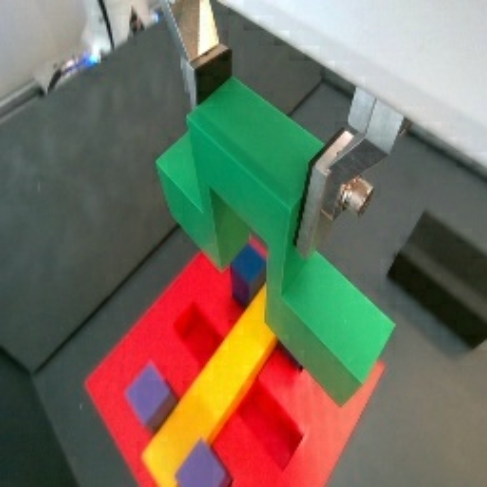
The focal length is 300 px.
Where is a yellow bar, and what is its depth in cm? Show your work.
Pixel: (215, 394)
Opposite edges: (199, 377), (237, 405)
Size in the image = sqrt((237 - 199)**2 + (405 - 377)**2) = 47 px
Real size ~ 4.3 cm
Distance from the camera = focal length * real size / size in the image = 300 * 4.3 / 47 = 27.4 cm
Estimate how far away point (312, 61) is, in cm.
59.9
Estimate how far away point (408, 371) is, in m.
0.362
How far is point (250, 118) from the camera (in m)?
0.143
